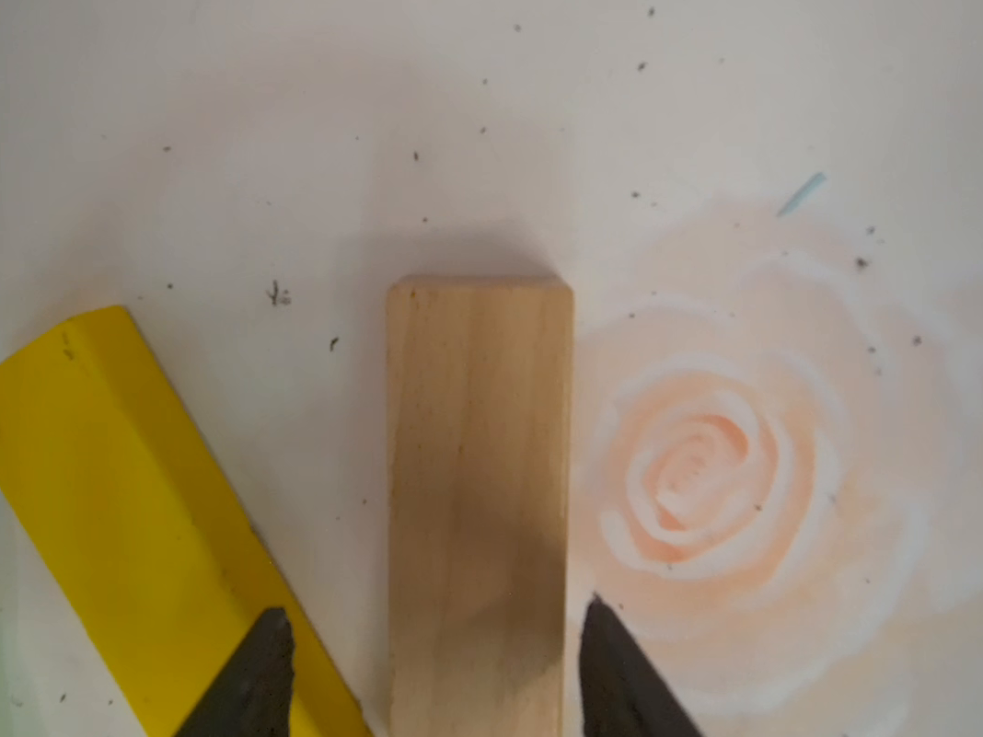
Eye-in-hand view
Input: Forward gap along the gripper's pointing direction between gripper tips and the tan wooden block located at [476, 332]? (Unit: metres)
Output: 0.024 metres
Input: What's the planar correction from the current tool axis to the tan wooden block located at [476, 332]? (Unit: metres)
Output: 0.005 metres right, 0.038 metres up
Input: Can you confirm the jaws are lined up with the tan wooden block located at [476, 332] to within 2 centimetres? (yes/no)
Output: no
